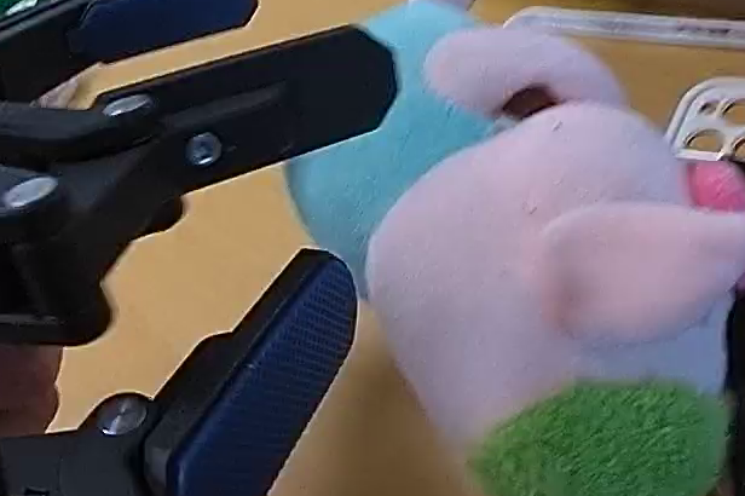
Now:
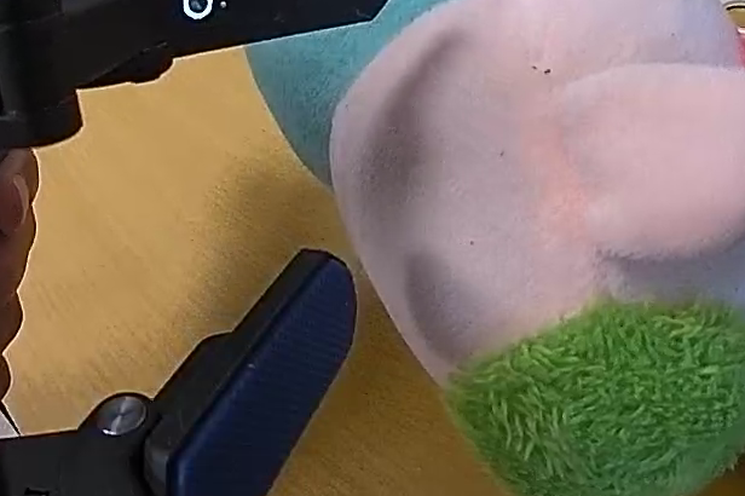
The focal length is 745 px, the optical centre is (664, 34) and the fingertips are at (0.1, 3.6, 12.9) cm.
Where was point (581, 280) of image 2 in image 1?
[565, 365]
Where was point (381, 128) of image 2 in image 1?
[407, 256]
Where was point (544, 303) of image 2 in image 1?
[538, 383]
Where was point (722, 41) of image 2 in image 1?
[671, 181]
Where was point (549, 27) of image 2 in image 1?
[535, 174]
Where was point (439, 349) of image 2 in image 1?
[457, 421]
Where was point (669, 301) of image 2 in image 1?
[633, 379]
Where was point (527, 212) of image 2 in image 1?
[523, 315]
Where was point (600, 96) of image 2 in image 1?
[575, 227]
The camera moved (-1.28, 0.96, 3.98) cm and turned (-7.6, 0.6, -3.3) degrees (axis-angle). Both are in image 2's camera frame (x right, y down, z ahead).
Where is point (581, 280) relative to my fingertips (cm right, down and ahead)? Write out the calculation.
Match in image 1: (565, 365)
Lens distortion: too large to triangulate
Estimated depth ≈ 11.2 cm
Right of the camera ≈ -1.3 cm
Down from the camera ≈ 3.9 cm
From the fingertips = (right, down, depth) − fingertips = (-1.3, 3.9, 11.2) − (0.1, 3.6, 12.9) = (-1.4, 0.3, -1.7) cm
Would closing now pinch that exact spot? yes
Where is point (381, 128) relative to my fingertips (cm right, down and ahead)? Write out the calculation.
Match in image 1: (407, 256)
Lens distortion: too large to triangulate
Estimated depth ≈ 12.8 cm
Right of the camera ≈ -5.1 cm
Down from the camera ≈ 1.7 cm
From the fingertips = (right, down, depth) − fingertips = (-5.1, 1.7, 12.8) − (0.1, 3.6, 12.9) = (-5.2, -1.9, -0.1) cm
Would closing now pinch that exact spot? no
